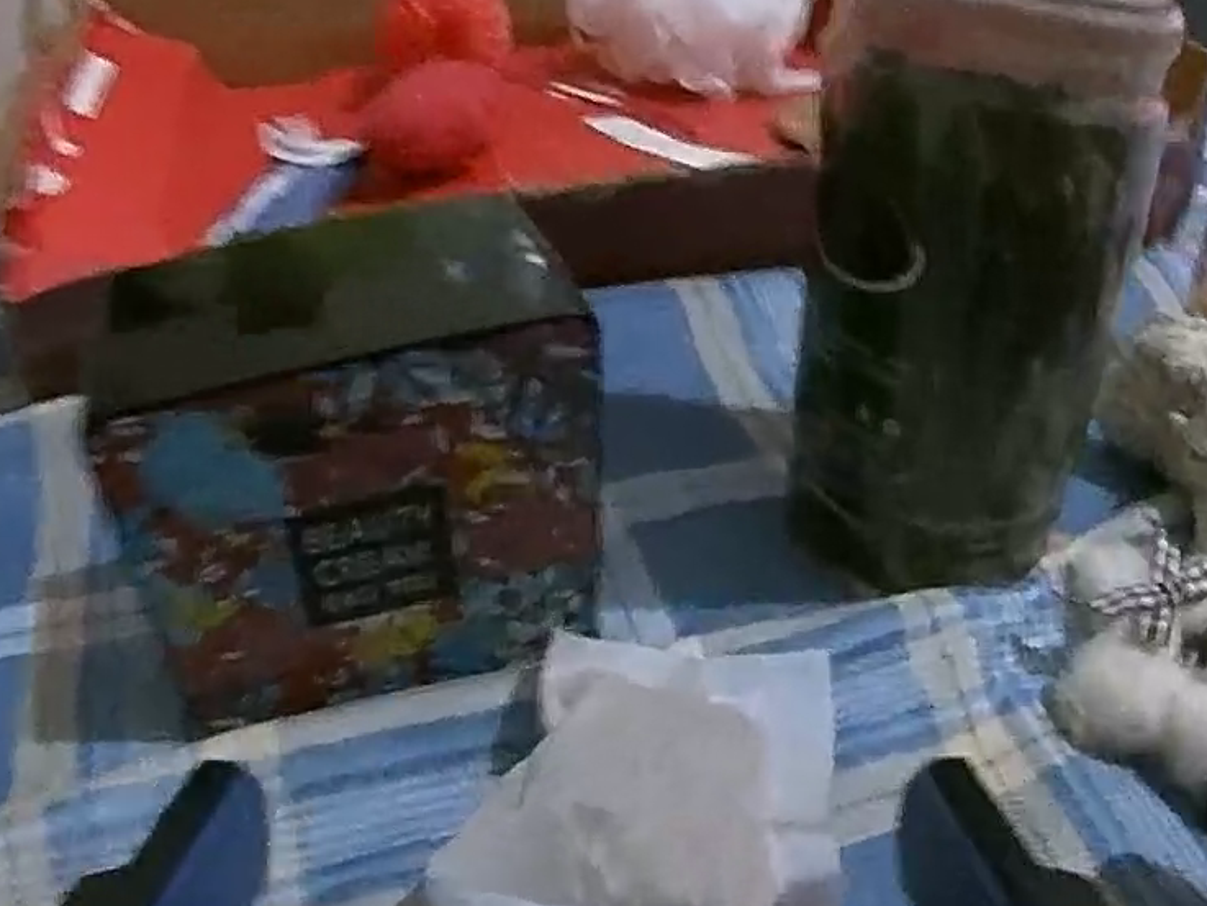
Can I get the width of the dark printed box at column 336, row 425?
around 6.7 centimetres
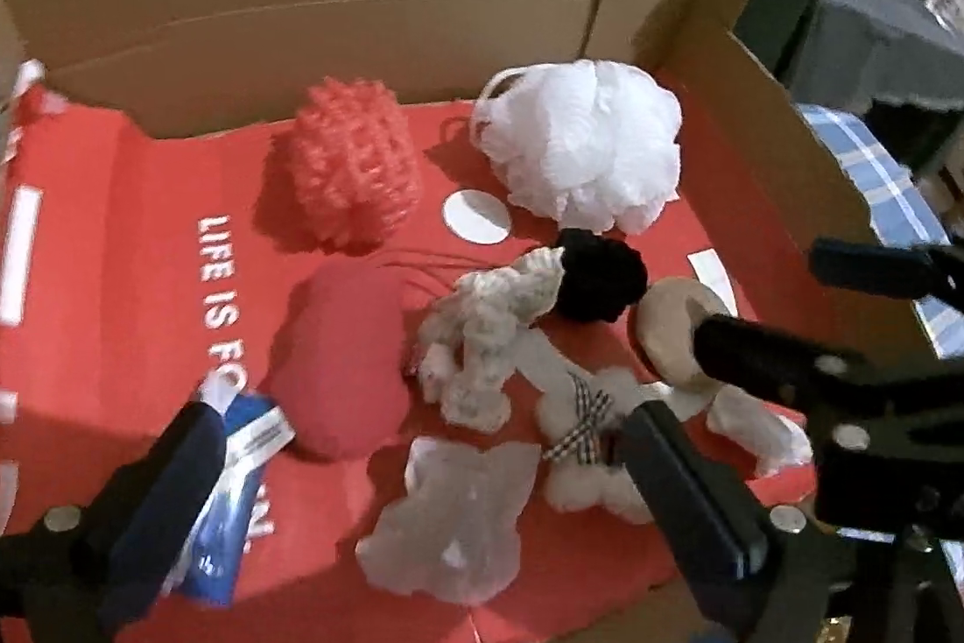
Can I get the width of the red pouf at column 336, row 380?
around 4.2 centimetres
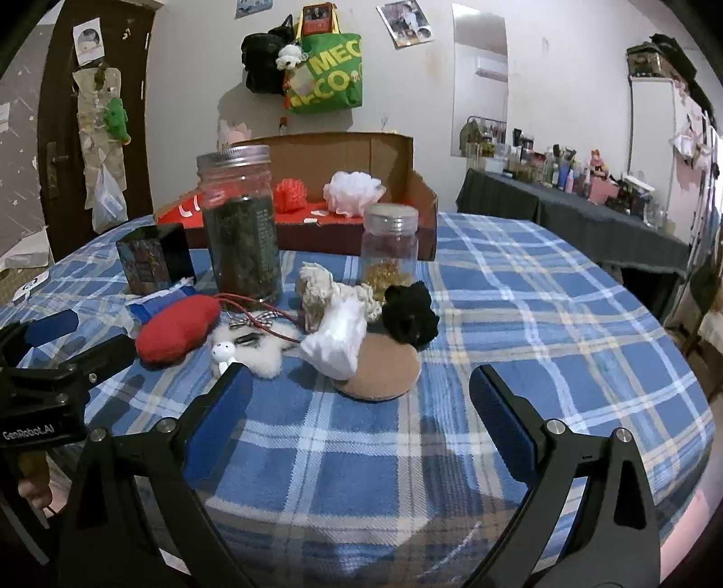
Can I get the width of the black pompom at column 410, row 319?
around 3.2 centimetres
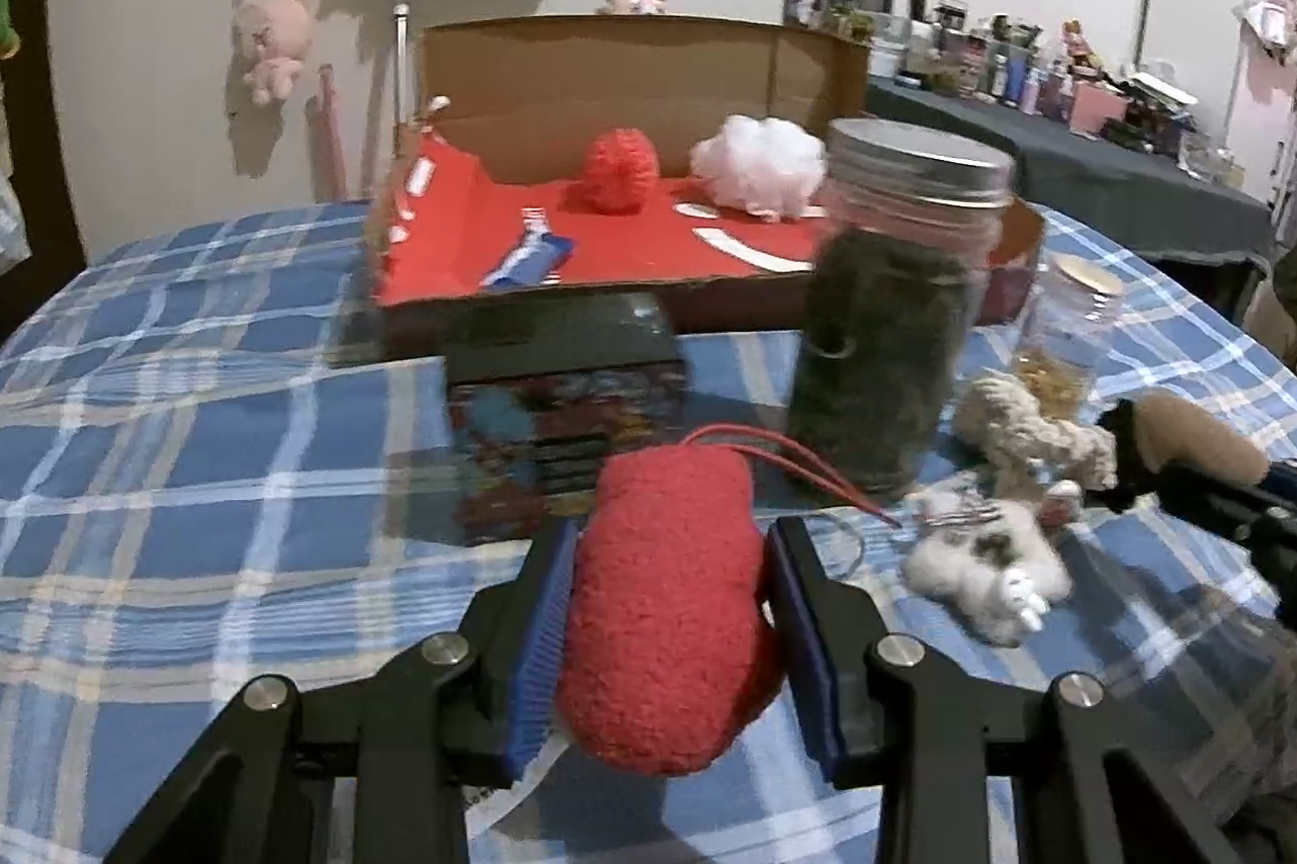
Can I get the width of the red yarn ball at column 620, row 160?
around 5.4 centimetres
